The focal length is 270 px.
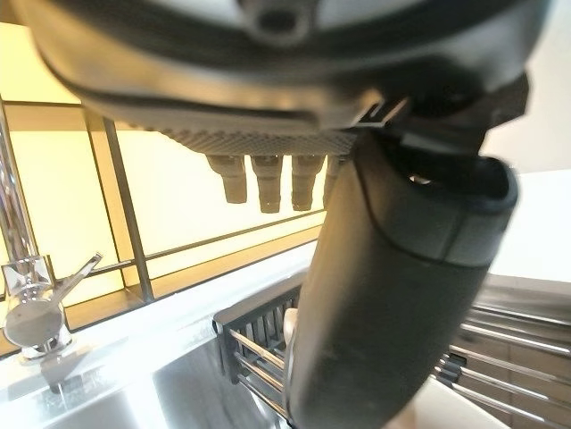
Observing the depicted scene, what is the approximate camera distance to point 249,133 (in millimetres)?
67

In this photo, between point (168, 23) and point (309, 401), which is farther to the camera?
point (309, 401)

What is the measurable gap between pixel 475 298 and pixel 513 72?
0.047 meters

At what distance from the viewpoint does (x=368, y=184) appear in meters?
0.057

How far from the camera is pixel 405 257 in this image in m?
0.057

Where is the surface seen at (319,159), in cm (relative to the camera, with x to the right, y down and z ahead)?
(0.9, -2.7, 10.7)

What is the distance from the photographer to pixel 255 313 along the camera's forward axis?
37.1cm

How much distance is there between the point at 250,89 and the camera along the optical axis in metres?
0.050

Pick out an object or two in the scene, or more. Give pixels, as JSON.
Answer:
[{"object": "rack", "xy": [254, 344]}, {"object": "faucet", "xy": [31, 313]}]

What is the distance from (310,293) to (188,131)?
0.054 meters

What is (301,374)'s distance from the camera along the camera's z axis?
0.088 metres

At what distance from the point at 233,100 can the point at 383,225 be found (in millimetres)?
38

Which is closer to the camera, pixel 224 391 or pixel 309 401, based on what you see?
pixel 309 401

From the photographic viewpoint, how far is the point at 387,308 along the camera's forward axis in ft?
0.207

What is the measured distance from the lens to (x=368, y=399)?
0.265ft

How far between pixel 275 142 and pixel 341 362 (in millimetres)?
63

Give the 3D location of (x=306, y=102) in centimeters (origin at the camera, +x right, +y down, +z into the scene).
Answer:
(0.2, -2.4, 5.2)

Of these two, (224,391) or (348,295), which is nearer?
(348,295)
